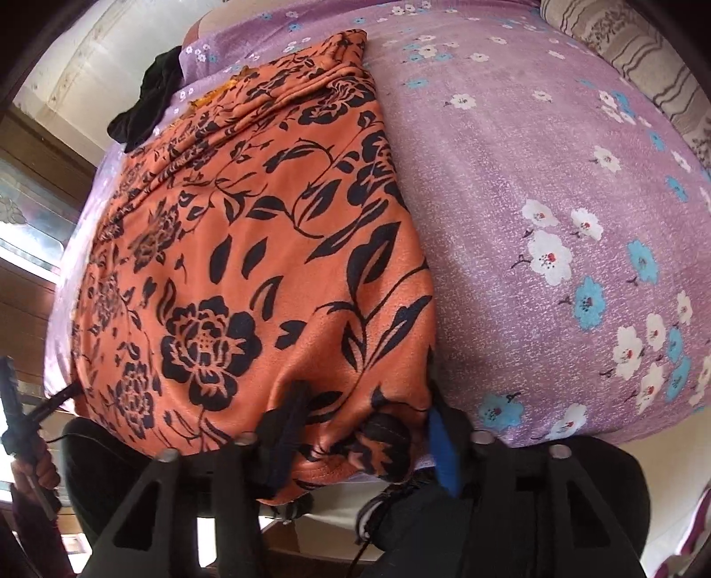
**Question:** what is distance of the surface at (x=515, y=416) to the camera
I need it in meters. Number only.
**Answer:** 0.11

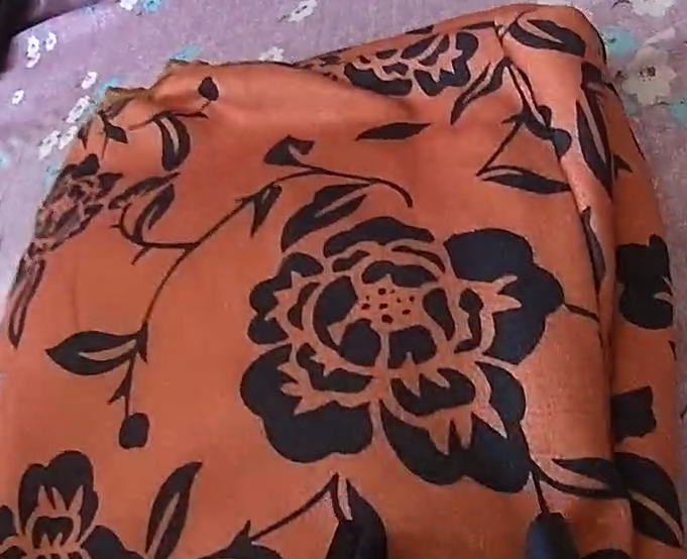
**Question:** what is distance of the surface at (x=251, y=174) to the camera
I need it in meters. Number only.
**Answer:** 0.20

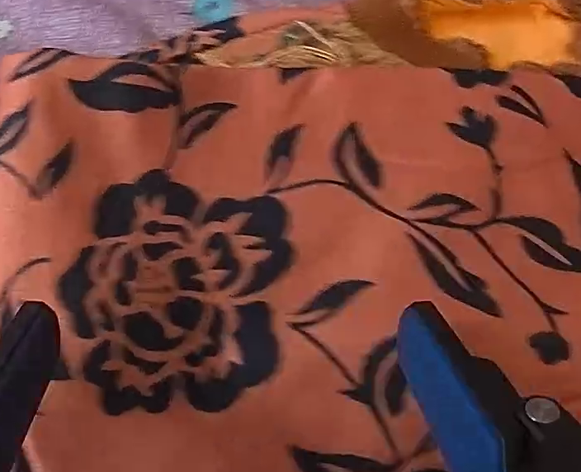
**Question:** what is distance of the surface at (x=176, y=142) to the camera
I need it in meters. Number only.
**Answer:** 0.16

